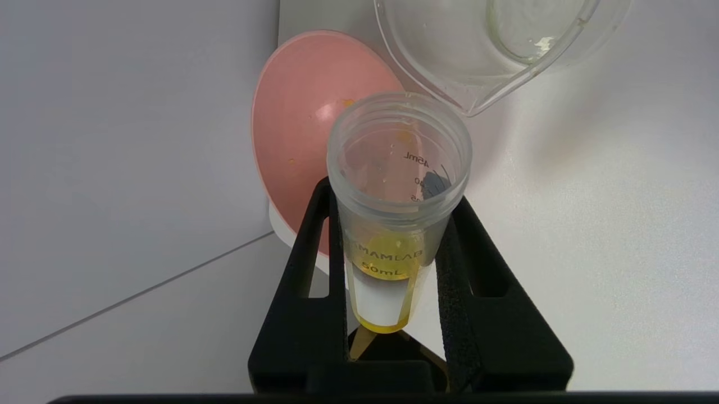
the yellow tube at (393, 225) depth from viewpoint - 9.4 centimetres
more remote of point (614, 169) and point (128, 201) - point (128, 201)
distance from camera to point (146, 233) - 31.3 centimetres
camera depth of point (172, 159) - 30.1 centimetres
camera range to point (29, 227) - 24.3 centimetres
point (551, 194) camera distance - 22.6 centimetres
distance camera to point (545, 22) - 19.5 centimetres
